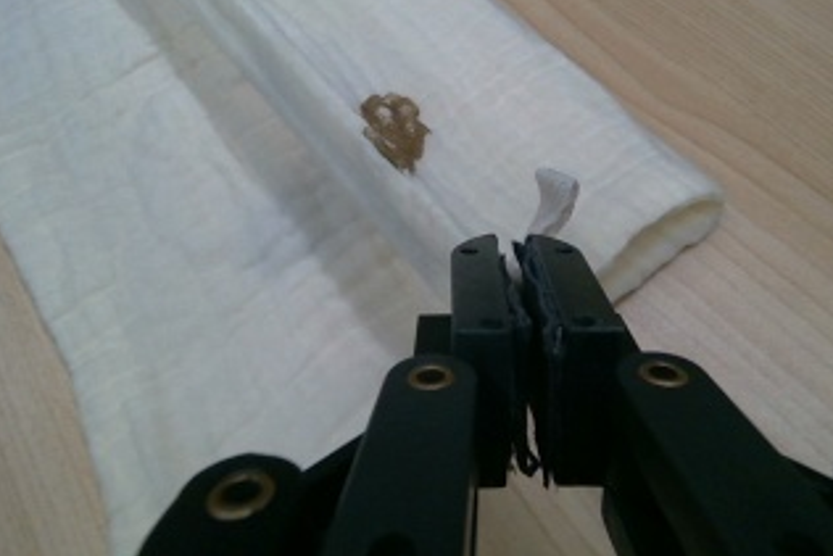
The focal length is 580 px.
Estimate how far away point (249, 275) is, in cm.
15.4
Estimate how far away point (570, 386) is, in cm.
7.3
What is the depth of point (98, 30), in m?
0.201
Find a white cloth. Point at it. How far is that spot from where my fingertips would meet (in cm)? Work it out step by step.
Where the fingertips would meet: at (508, 275), depth ≈ 11.2 cm
White cloth: at (119, 46), depth ≈ 19.7 cm
Forward = object depth - fingertip depth = 19.7 - 11.2 = 8.5 cm
Right of the fingertips ≈ -12.7 cm
Down from the fingertips ≈ -7.4 cm
Distance = √(forward² + right² + down²) = √(8.5² + (-12.7)² + (-7.4)²) = 17.0 cm
